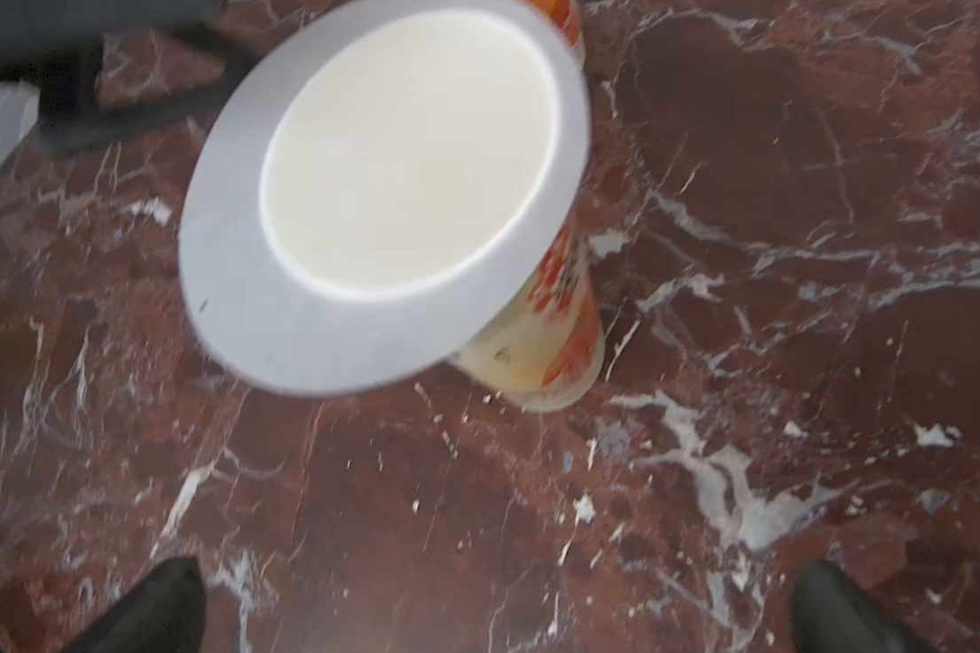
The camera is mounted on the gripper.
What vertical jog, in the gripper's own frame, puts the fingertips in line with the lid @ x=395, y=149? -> Up by 3.6 centimetres.
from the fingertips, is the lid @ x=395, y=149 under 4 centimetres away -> Nope.
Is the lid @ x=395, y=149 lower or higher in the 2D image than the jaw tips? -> Higher.
